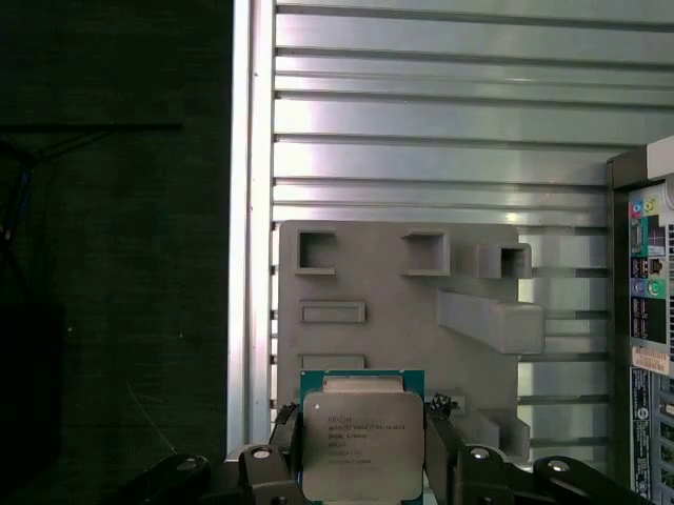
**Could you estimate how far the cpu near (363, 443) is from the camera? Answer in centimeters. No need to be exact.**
Its depth is about 15 centimeters.

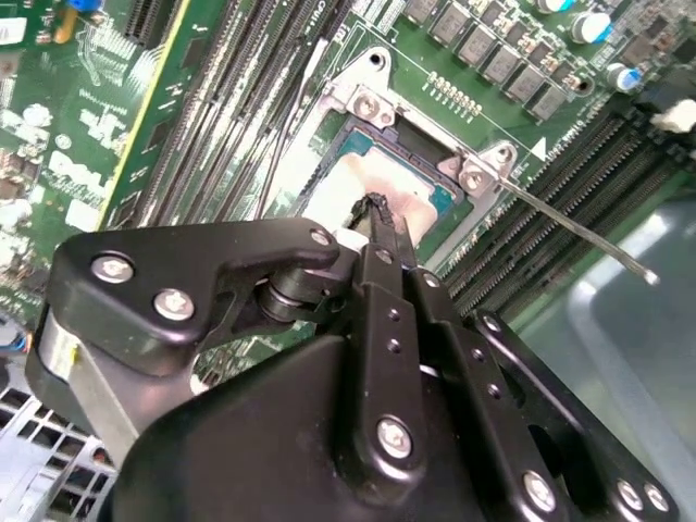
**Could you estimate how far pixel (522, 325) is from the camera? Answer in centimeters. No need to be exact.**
Its depth is about 19 centimeters.

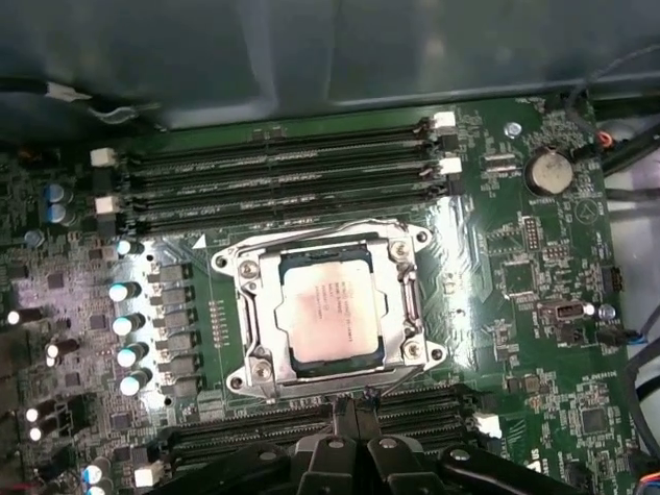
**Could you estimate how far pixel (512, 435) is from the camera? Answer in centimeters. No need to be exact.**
Its depth is about 20 centimeters.

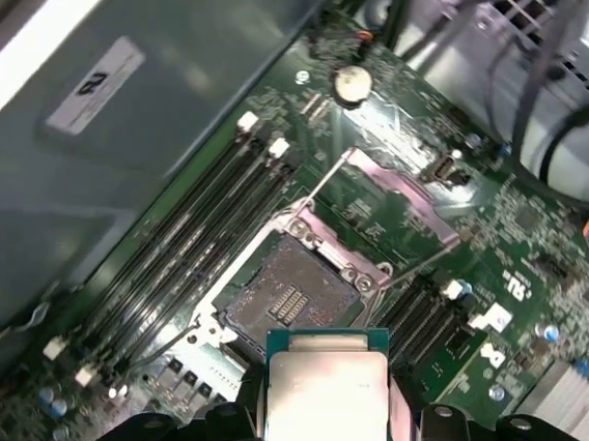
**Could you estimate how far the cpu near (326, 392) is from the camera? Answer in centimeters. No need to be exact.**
Its depth is about 15 centimeters.

